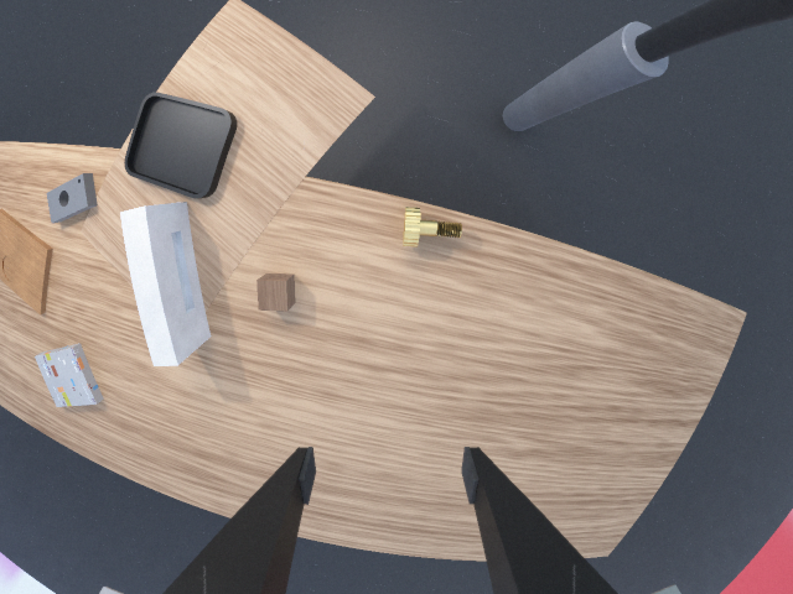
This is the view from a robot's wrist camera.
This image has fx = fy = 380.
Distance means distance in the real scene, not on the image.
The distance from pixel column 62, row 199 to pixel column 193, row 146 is 27 centimetres.
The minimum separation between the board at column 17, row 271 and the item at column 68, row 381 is 7 centimetres.
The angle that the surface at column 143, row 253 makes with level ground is 0°.
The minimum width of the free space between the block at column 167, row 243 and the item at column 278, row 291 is 10 centimetres.
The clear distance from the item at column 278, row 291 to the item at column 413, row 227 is 15 centimetres.
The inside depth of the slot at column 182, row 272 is 1 centimetre.
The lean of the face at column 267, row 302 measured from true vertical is 90°.
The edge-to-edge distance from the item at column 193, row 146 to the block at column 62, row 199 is 9 centimetres.
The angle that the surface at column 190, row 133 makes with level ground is 0°.
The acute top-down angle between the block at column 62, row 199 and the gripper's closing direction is 10°.
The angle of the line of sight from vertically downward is 16°.
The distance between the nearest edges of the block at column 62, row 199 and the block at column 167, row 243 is 14 centimetres.
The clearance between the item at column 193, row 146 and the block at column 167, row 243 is 1 centimetre.
